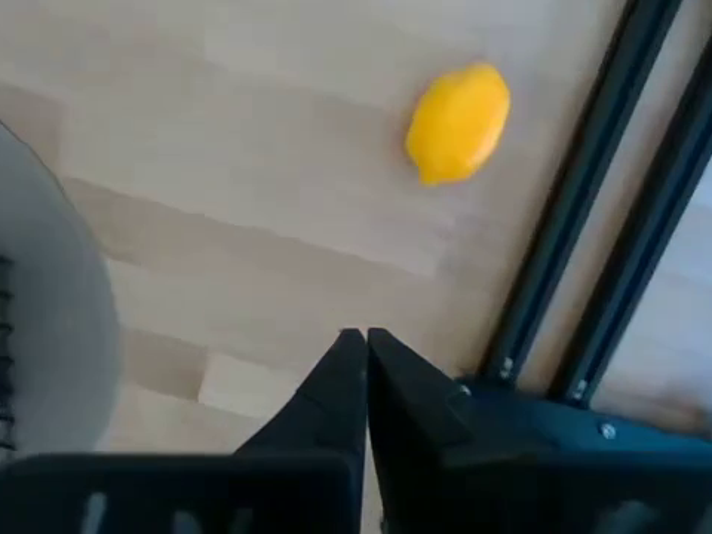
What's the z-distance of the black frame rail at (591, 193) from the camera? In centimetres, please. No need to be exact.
It's 31 centimetres away.

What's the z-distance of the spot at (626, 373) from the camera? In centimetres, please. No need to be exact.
It's 35 centimetres away.

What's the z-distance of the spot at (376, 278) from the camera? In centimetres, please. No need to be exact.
It's 33 centimetres away.

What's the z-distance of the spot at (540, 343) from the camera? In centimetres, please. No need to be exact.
It's 34 centimetres away.

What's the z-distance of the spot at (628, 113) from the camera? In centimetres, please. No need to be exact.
It's 29 centimetres away.

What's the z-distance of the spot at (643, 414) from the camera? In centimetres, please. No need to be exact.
It's 36 centimetres away.

